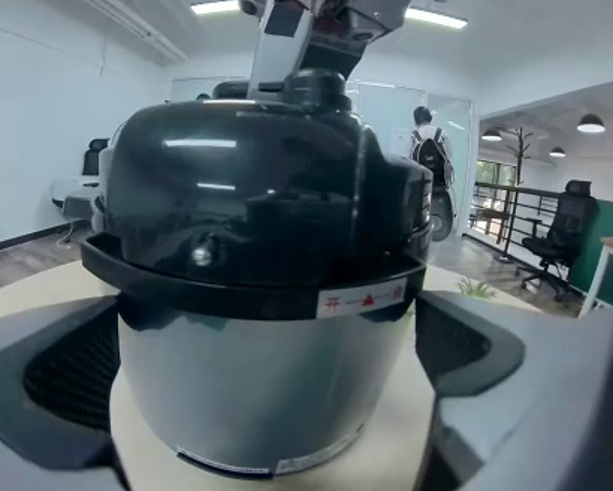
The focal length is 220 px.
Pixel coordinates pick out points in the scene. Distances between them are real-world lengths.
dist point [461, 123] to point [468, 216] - 173 cm
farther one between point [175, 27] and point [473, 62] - Point [473, 62]
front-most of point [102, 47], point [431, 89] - Point [102, 47]
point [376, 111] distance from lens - 328 cm
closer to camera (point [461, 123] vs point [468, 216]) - Point [461, 123]
